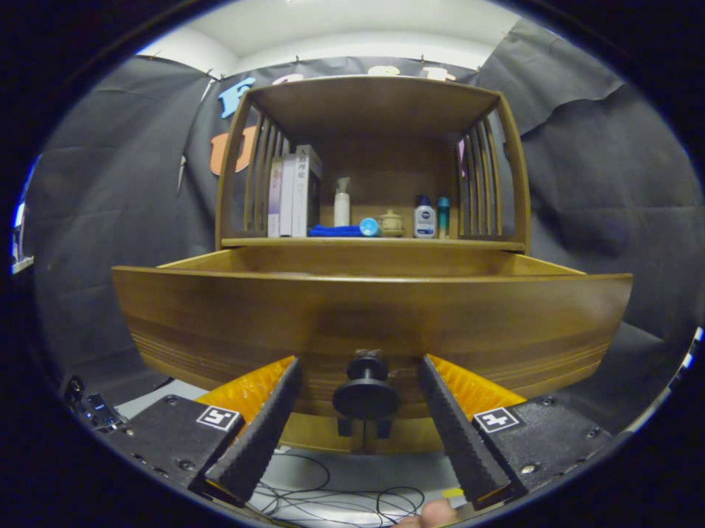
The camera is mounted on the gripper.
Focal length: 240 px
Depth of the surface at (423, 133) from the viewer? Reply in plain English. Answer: In this image, the depth of the surface at (423, 133) is roughly 578 millimeters.
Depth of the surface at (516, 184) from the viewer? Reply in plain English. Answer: In this image, the depth of the surface at (516, 184) is roughly 331 millimeters.
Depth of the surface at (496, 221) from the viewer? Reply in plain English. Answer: In this image, the depth of the surface at (496, 221) is roughly 423 millimeters.
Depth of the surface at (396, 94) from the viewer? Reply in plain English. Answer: In this image, the depth of the surface at (396, 94) is roughly 378 millimeters.
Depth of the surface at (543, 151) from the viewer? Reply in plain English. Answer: In this image, the depth of the surface at (543, 151) is roughly 620 millimeters.
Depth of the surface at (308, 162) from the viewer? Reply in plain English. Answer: In this image, the depth of the surface at (308, 162) is roughly 523 millimeters.
